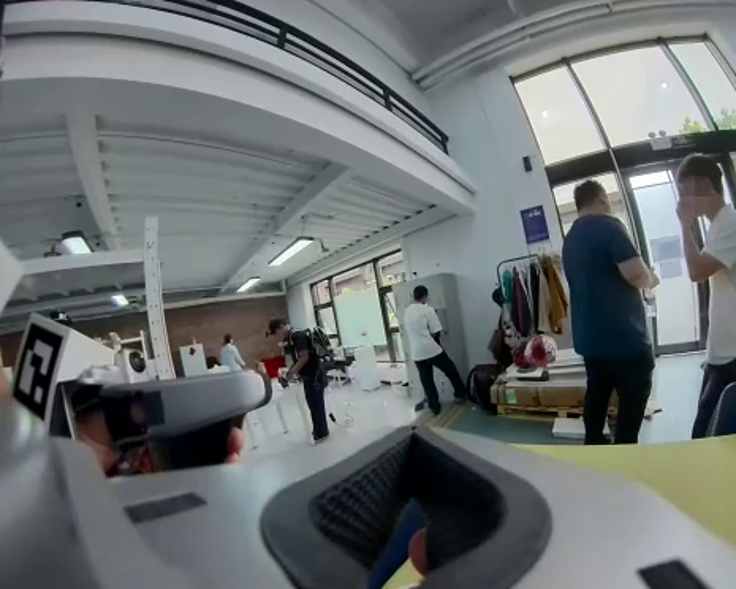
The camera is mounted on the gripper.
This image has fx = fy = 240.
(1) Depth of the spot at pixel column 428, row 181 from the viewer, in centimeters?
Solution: Around 225.3 cm.
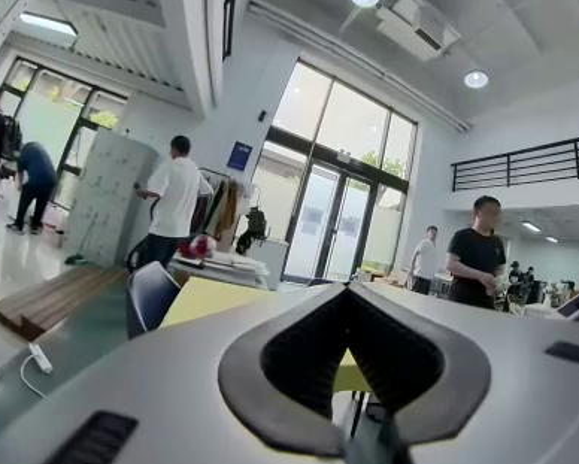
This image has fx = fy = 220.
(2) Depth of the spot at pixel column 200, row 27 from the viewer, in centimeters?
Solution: Around 156.9 cm.
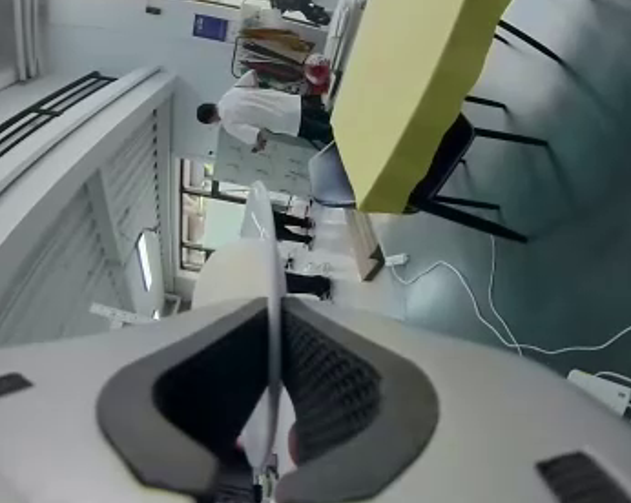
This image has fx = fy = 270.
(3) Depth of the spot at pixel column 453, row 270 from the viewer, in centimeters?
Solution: Around 140.7 cm.
